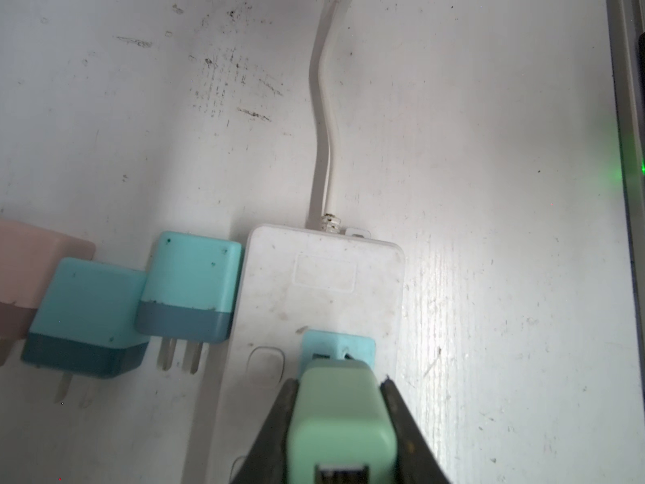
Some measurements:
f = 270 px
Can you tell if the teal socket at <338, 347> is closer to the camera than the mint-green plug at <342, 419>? no
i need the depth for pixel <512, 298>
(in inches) 6 inches
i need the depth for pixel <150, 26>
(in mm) 177 millimetres
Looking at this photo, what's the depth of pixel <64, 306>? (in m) 0.13 metres
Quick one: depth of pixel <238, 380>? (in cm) 12 centimetres
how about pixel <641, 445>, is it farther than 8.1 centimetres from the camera yes
